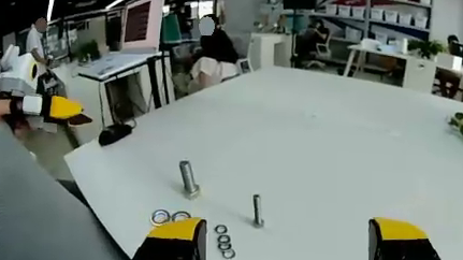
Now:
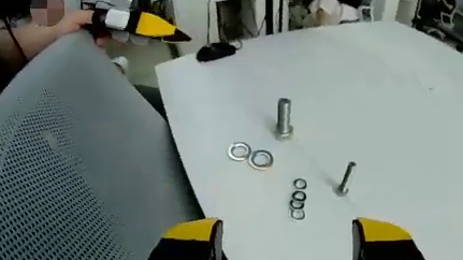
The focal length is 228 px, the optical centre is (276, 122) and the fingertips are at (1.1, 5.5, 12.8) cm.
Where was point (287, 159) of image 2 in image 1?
[202, 213]
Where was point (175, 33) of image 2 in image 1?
[80, 114]
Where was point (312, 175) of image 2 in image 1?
[228, 219]
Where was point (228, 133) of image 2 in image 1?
[144, 205]
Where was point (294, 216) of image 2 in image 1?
[226, 256]
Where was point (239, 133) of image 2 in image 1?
[153, 202]
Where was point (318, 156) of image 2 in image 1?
[228, 201]
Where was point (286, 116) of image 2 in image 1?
[189, 176]
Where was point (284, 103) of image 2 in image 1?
[184, 165]
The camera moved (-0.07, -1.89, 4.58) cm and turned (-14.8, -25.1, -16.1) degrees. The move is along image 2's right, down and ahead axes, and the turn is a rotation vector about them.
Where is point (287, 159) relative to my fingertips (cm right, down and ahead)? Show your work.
In image 1: (202, 213)
Lens distortion: too large to triangulate
Depth by eye ≈ 33.6 cm
Right of the camera = (x − centre x) × depth ÷ focal length = (287 − 276) × 33.6 ÷ 228 = 1.6 cm
Down from the camera = (y − centre y) × depth ÷ focal length = (159 − 122) × 33.6 ÷ 228 = 5.5 cm
From the fingertips = (right, down, depth) − fingertips = (1.6, 5.5, 33.6) − (1.1, 5.5, 12.8) = (0.5, 0.0, 20.8) cm
Between the fingers? no
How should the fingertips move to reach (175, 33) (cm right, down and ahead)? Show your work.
In image 1: (80, 114)
Lens distortion: too large to triangulate
Depth by eye ≈ 25.8 cm
Right of the camera ≈ -13.0 cm
Down from the camera ≈ -11.4 cm
From the fingertips = (right, down, depth) − fingertips = (-13.0, -11.4, 25.8) − (1.1, 5.5, 12.8) = (-14.1, -16.9, 13.0) cm
Between the fingers? no
